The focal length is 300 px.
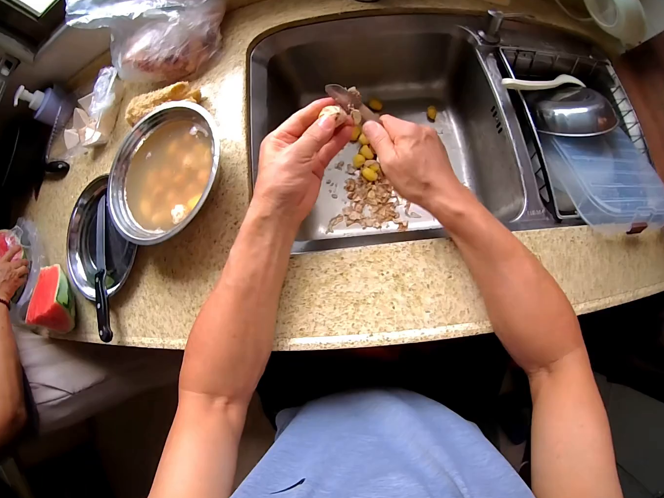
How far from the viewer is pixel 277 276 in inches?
12.49

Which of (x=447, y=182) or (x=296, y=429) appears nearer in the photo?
(x=447, y=182)

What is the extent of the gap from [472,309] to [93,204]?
62.4 cm

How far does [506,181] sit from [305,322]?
362mm

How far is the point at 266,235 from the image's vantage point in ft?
0.983

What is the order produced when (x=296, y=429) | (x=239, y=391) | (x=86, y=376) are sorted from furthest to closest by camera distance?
1. (x=86, y=376)
2. (x=296, y=429)
3. (x=239, y=391)

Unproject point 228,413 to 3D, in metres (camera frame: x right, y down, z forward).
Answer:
(-0.109, 0.176, 0.276)

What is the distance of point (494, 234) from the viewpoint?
26.7 centimetres

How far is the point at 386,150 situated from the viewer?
0.993 feet

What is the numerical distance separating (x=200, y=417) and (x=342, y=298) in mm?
204

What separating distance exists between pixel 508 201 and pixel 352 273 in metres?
0.278

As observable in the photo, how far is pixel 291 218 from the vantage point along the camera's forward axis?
0.307 meters

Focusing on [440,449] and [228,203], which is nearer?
[440,449]

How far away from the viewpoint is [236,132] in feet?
1.257

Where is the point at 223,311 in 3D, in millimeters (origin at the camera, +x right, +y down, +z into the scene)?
(-109, 63, 288)

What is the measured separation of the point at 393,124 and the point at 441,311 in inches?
8.36

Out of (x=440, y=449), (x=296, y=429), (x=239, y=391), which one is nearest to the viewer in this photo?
(x=440, y=449)

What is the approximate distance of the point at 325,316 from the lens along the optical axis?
0.343 meters

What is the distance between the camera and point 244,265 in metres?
0.296

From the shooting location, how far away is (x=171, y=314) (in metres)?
0.373

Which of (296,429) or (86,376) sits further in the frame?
(86,376)

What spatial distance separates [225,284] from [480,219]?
0.263 m

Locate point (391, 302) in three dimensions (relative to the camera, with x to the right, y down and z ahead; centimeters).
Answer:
(6.7, 5.9, 33.4)
